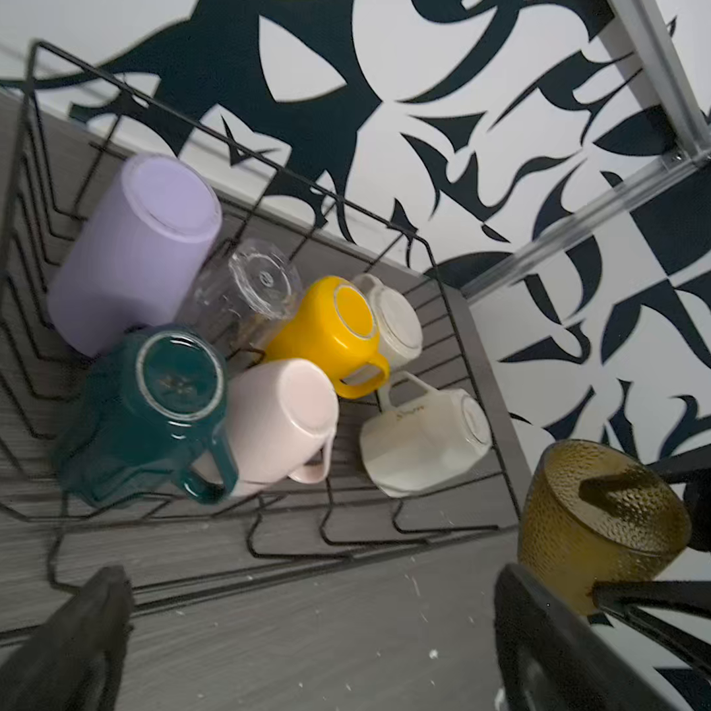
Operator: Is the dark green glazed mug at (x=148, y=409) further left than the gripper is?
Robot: Yes
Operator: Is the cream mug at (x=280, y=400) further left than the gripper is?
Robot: Yes
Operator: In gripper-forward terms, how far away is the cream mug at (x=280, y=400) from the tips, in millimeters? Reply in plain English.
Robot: Only counting the approach direction, the cream mug at (x=280, y=400) is forward of the fingertip plane by 171 millimeters.
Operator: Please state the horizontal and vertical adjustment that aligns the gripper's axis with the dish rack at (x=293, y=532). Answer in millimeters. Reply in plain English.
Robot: The in-plane displacement from the gripper axis to the dish rack at (x=293, y=532) amounts to 9 millimeters left and 234 millimeters down.
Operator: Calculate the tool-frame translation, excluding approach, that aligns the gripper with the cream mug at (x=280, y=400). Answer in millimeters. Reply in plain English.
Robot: To line the gripper up with the cream mug at (x=280, y=400) in its own frame, it should move 14 millimeters left and 67 millimeters down.
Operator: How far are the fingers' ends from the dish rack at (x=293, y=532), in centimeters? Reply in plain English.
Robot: From the end effector fingertips to the dish rack at (x=293, y=532) it is 32.2 centimeters.
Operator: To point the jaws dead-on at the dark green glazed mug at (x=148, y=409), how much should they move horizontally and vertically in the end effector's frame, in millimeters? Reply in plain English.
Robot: The sideways and vertical offset from the gripper's axis to the dark green glazed mug at (x=148, y=409) is 74 millimeters left and 35 millimeters down.
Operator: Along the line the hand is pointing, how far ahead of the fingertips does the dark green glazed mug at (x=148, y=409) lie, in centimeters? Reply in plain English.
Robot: The approach depth from the fingertips to the dark green glazed mug at (x=148, y=409) is about 11.5 centimeters.
